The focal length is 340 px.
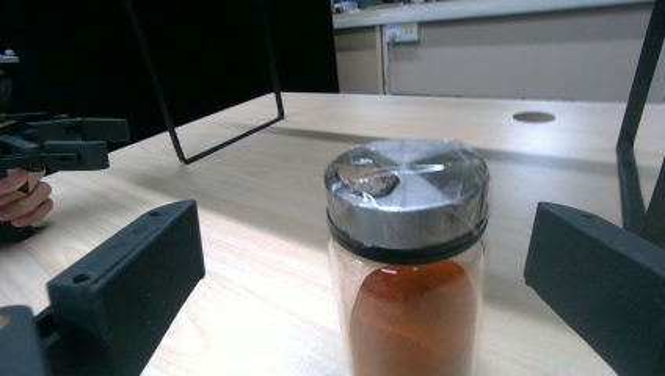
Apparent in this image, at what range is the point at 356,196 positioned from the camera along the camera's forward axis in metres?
0.108

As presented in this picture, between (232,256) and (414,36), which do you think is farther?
(414,36)

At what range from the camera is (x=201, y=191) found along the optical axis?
38.3 centimetres

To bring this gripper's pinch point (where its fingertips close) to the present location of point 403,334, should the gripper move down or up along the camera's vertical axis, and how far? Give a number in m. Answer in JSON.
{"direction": "down", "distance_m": 0.046}

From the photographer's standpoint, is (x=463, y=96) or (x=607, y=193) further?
(x=463, y=96)

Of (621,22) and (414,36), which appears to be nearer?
(621,22)

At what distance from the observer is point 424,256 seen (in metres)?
0.107

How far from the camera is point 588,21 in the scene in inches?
52.85

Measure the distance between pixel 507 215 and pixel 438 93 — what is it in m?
1.704

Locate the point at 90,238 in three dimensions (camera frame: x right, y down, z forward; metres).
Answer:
(-0.237, 0.050, 0.331)

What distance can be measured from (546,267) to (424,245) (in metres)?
0.032

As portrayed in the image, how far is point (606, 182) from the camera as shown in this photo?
0.980 feet

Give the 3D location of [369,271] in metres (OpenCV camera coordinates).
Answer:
(0.012, 0.028, 0.114)

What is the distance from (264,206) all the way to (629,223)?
0.301 m

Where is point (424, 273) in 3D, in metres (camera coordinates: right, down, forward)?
(0.030, 0.028, 0.111)

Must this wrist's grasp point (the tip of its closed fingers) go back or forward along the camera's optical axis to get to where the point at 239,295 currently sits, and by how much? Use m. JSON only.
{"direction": "forward", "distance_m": 0.127}

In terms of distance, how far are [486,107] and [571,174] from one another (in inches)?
8.88

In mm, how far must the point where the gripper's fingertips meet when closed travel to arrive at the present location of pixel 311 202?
231

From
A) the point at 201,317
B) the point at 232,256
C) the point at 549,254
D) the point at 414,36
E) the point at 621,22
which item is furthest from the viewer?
the point at 414,36

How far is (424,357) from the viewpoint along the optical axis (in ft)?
0.423

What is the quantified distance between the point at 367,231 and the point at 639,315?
0.064 meters

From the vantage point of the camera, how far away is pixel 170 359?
200 millimetres

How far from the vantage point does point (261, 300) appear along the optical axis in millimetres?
233

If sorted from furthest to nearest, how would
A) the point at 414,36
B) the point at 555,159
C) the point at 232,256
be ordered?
the point at 414,36, the point at 555,159, the point at 232,256

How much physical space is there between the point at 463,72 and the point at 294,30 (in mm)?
911

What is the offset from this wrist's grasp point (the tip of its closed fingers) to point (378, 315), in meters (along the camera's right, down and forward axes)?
(0.008, 0.039, 0.010)

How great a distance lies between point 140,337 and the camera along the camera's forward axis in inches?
2.63
